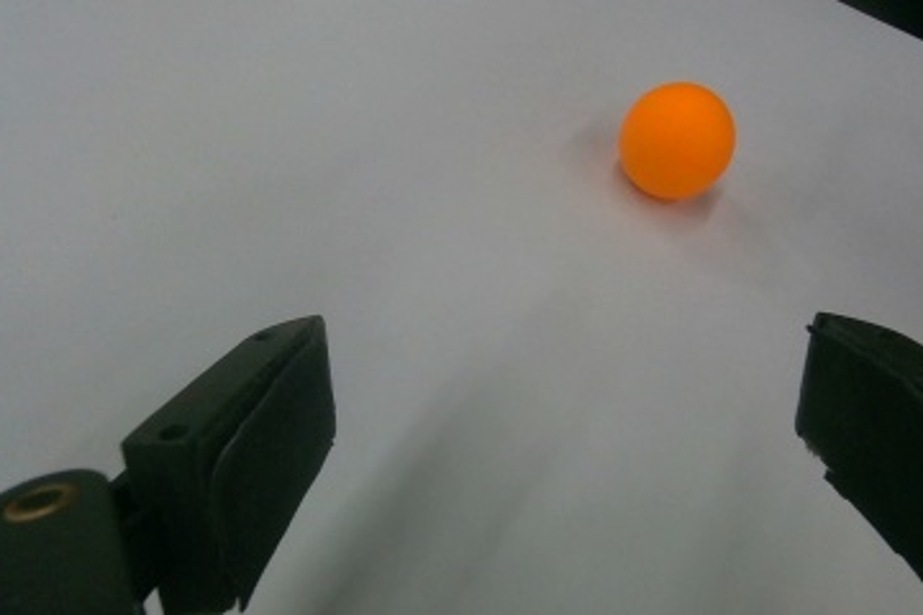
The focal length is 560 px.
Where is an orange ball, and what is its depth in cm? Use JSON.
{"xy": [678, 134], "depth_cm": 18.2}
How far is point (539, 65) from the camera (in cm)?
24.1
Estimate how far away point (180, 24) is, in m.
0.21
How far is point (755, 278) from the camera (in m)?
0.20
